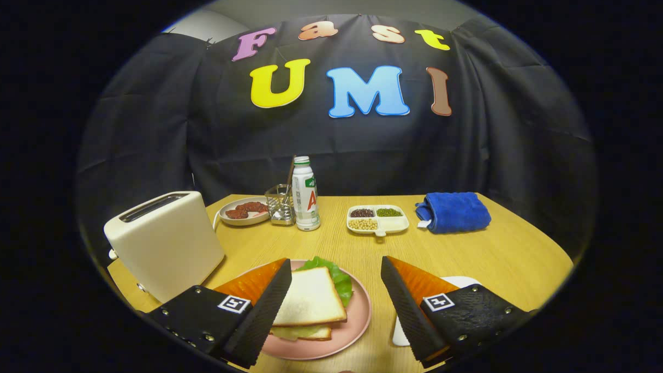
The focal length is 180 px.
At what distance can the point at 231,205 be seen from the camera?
57.4 cm

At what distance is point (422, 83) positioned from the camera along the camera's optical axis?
60.9 cm

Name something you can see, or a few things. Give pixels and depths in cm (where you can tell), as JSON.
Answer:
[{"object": "pink plate", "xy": [357, 320], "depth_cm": 17.4}, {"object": "cream toaster", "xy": [163, 244]}, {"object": "oval dish", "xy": [237, 222], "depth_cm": 46.0}, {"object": "white bottle", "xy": [305, 194], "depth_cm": 42.1}, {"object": "folded blue towel", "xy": [453, 211], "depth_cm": 35.9}, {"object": "leafy greens", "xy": [336, 275], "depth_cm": 26.7}]

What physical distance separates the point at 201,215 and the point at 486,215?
63.4 cm

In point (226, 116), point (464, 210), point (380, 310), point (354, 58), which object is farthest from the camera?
point (226, 116)

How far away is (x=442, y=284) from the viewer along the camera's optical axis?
0.264 ft

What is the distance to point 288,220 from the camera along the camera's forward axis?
47.8cm

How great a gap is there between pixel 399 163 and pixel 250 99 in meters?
0.805

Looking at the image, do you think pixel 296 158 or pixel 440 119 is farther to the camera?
pixel 440 119

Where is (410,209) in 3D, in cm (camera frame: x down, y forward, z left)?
(8.2, 51.7, -24.5)

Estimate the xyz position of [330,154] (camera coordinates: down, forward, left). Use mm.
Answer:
(-157, 754, 5)

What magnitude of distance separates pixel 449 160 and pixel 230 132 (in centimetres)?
109.2

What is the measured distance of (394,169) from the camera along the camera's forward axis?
72.9cm

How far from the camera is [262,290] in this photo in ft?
0.282

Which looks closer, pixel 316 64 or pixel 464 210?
pixel 464 210

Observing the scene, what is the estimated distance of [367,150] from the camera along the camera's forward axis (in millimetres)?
725

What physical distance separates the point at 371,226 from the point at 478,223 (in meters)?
0.291

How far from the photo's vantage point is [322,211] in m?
0.574
